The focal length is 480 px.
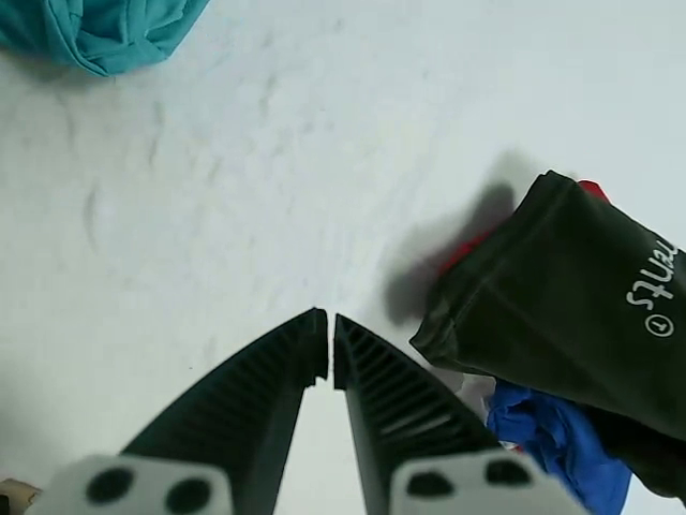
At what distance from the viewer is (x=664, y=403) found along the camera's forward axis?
226 millimetres

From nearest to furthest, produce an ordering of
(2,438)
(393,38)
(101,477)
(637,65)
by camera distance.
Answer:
(101,477) < (2,438) < (393,38) < (637,65)

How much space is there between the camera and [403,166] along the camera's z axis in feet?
0.99

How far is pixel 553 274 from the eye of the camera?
26.9 cm

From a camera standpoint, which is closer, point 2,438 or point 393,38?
point 2,438

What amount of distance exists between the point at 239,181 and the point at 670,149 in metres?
0.33

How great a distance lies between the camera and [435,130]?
309mm

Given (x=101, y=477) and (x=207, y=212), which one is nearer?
(x=101, y=477)

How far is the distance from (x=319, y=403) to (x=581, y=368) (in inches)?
5.63

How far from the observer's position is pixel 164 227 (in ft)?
0.84

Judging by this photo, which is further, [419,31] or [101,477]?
[419,31]

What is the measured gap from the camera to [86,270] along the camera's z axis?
9.58 inches

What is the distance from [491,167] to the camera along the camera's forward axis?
0.32 metres

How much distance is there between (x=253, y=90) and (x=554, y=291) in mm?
199

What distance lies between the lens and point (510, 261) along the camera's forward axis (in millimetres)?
277

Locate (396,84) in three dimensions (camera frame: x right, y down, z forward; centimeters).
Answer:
(2.6, -10.7, 29.9)

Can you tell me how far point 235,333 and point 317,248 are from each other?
6.7 cm

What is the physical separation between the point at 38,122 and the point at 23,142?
1.2 cm

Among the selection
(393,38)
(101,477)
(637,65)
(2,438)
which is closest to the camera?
(101,477)

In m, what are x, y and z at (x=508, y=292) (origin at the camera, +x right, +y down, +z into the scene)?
(0.085, 0.019, 0.265)

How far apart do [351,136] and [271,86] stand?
0.175ft

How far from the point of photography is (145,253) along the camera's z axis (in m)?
0.25

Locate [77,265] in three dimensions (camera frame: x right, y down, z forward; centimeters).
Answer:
(-13.7, 0.4, 24.2)
